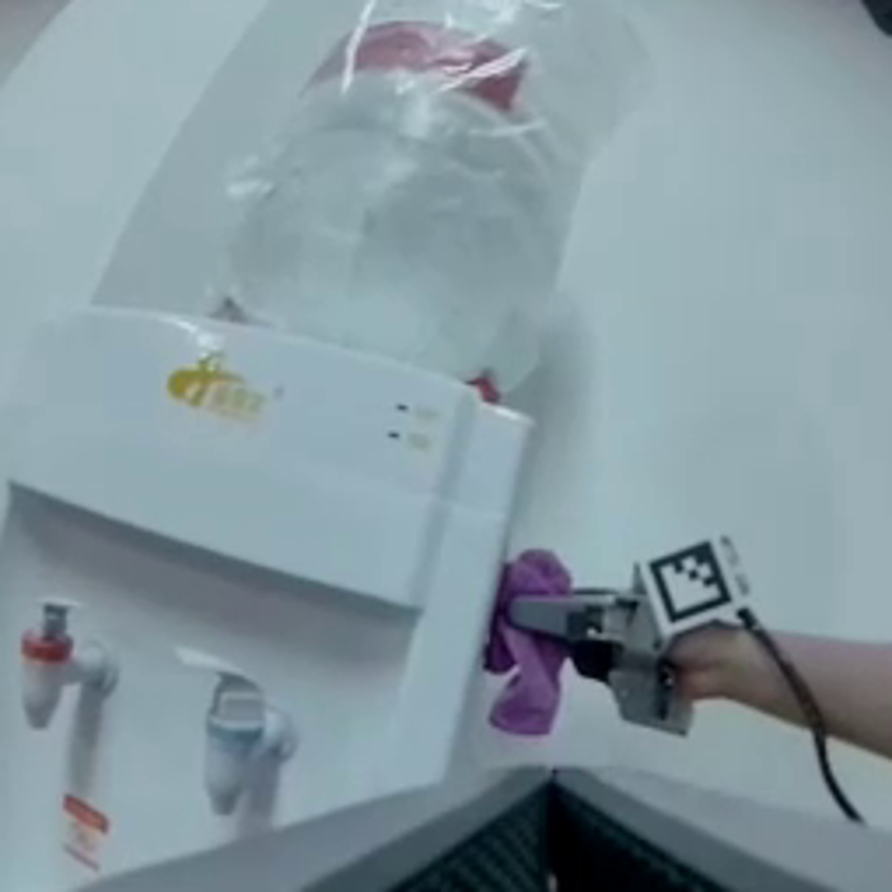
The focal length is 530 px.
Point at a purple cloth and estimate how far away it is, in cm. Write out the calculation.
Position in the image: (522, 708)
Endpoints: (521, 732), (529, 550)
Size in pixels = sqrt((529 - 521)^2 + (732 - 550)^2) = 182 px
True size: about 16.6 cm
Distance from the camera = focal length * true size / size in pixels = 530 * 16.6 / 182 = 48.3 cm
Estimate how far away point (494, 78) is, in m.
0.303
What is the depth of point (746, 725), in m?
0.626
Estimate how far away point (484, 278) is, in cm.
33.1
